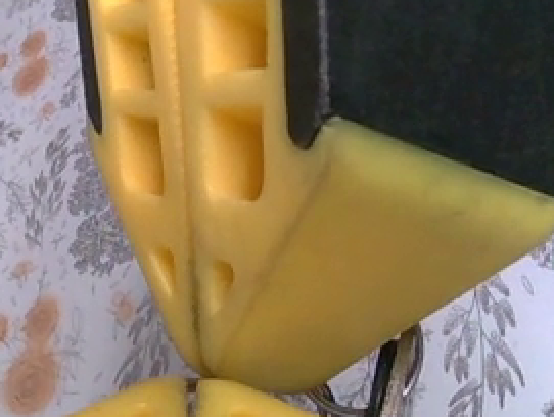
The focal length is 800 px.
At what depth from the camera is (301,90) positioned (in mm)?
72

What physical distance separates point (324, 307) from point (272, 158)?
0.065 ft

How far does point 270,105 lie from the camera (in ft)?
0.251

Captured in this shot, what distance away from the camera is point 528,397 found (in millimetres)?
386

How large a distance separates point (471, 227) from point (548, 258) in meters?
0.347

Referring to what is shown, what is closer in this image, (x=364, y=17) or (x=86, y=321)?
(x=364, y=17)

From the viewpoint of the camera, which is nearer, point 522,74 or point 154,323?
point 522,74

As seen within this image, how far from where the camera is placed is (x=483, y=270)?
3.54 inches

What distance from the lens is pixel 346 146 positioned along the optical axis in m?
0.071

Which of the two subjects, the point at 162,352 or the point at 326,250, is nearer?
the point at 326,250

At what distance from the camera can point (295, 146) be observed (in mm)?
74

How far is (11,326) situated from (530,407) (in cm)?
33.6

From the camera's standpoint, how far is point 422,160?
7.7 cm

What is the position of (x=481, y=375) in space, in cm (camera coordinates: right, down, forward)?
(9.4, 7.7, 39.8)

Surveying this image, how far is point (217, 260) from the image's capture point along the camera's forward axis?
0.089m

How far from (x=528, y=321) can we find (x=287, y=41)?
355mm

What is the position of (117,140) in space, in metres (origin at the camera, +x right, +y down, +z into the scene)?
(-0.021, -0.009, 0.102)

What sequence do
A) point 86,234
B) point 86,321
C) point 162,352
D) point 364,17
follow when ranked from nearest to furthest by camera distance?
point 364,17, point 162,352, point 86,321, point 86,234

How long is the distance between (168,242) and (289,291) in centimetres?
1.9

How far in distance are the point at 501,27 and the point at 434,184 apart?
1.8 cm

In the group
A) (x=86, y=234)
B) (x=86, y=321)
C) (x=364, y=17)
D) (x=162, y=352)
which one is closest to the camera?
(x=364, y=17)

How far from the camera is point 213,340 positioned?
0.301 feet

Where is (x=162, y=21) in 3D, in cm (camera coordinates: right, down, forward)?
(-1.3, -2.2, 9.0)
